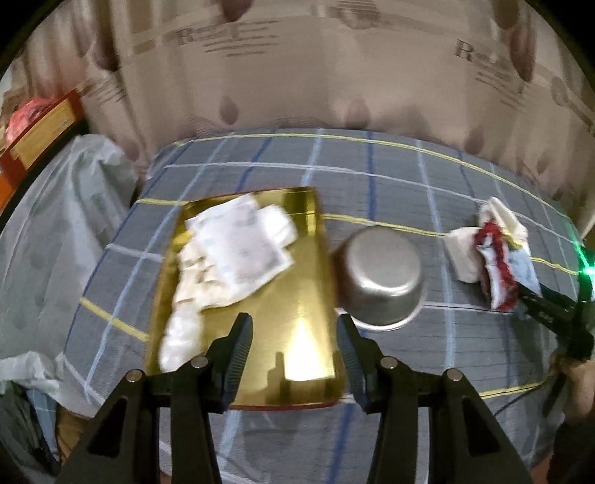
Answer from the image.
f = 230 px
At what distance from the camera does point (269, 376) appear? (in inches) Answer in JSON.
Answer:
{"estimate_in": 7.8}
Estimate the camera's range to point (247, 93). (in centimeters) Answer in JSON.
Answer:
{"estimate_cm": 39.0}
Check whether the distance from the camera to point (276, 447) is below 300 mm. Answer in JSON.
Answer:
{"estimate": true}
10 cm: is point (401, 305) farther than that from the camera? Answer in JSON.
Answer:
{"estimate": true}
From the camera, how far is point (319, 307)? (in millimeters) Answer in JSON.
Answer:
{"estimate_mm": 234}
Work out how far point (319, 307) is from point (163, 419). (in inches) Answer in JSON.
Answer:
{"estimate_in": 8.3}
